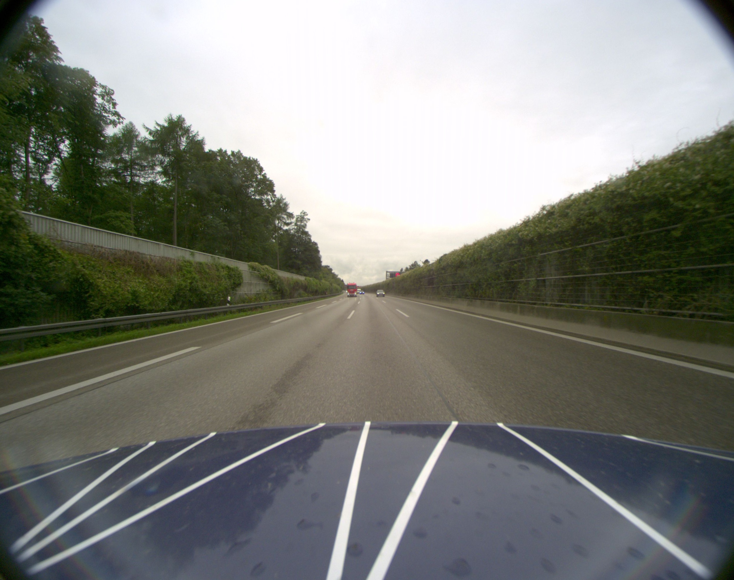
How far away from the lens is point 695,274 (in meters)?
5.61

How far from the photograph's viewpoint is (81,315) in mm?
10277

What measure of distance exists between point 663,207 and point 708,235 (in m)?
1.07

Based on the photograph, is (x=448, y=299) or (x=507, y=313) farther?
(x=448, y=299)

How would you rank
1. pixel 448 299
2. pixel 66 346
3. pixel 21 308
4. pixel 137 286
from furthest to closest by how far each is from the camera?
pixel 448 299 → pixel 137 286 → pixel 66 346 → pixel 21 308

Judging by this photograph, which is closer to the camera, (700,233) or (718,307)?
(718,307)

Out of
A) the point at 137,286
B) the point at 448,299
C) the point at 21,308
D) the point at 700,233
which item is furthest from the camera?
the point at 448,299

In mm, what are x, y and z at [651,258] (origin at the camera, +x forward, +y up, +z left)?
(6501, 870, -7145)

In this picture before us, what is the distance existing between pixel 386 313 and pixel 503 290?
7.74 m

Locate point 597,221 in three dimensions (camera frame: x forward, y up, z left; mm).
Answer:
(7773, 2146, -6901)

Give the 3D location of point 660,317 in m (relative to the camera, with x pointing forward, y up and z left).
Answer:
(6.15, -0.59, -6.96)

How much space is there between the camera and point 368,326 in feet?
39.6

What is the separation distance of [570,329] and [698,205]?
13.5ft

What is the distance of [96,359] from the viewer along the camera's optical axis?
7.02 meters

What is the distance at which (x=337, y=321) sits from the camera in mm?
14336

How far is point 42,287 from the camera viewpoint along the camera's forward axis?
8.48 meters

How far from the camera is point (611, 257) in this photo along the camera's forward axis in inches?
298

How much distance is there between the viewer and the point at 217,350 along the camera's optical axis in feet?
25.6

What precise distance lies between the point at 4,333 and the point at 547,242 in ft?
60.5

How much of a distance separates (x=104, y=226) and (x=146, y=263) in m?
21.6

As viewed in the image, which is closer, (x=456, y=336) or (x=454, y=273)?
(x=456, y=336)

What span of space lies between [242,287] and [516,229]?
21.5 metres

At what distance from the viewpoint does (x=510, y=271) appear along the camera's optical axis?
517 inches
